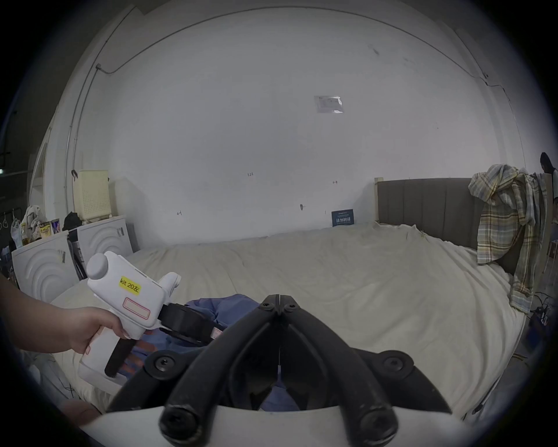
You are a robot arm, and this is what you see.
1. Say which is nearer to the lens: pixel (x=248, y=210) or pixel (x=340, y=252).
pixel (x=340, y=252)
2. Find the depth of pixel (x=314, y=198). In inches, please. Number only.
46.2
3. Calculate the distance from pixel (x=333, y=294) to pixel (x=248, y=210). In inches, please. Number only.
35.8
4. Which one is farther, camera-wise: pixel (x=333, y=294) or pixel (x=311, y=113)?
pixel (x=311, y=113)
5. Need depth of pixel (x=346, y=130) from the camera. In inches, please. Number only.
42.5
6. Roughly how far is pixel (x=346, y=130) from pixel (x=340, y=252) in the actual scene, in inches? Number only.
38.2
